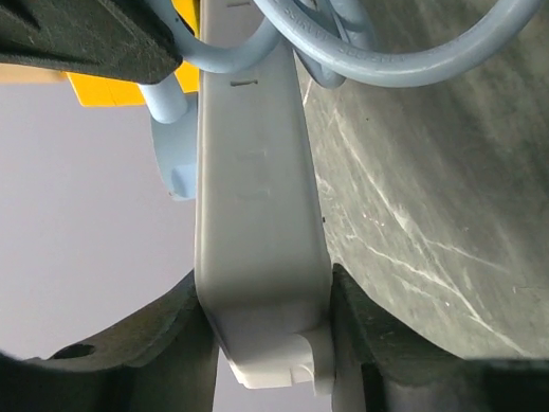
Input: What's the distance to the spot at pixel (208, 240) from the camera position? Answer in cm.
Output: About 10.7 centimeters
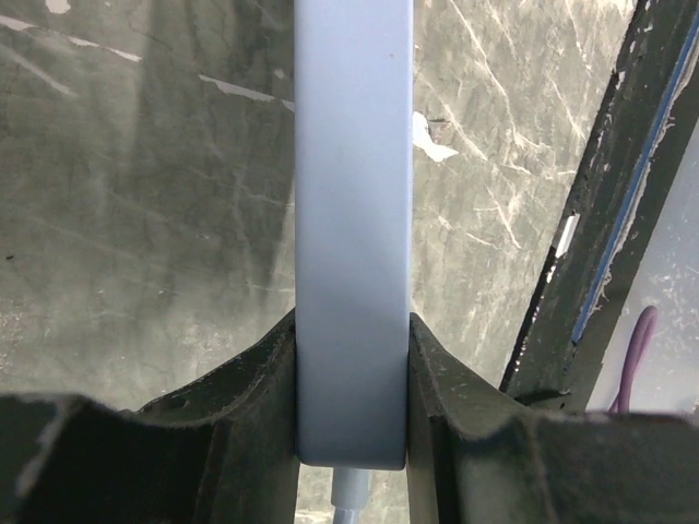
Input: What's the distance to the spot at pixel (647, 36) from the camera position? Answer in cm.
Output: About 26.1 centimeters
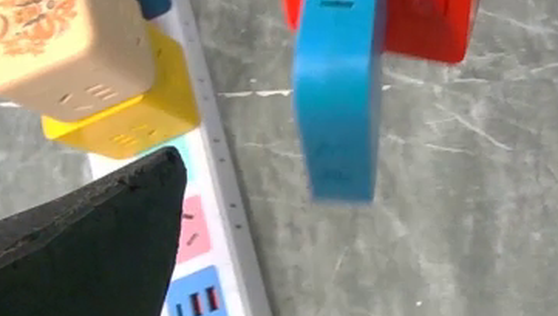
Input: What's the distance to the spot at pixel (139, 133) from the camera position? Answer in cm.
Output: About 39.5 centimeters
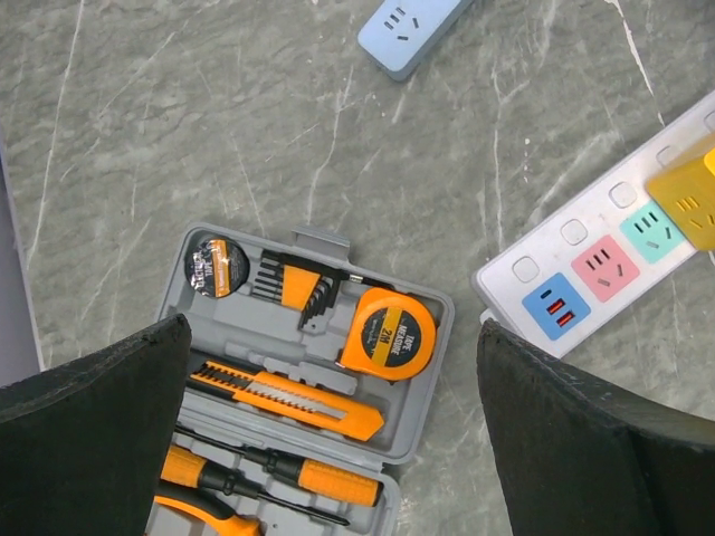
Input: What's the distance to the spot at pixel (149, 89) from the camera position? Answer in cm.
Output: About 38.9 centimeters
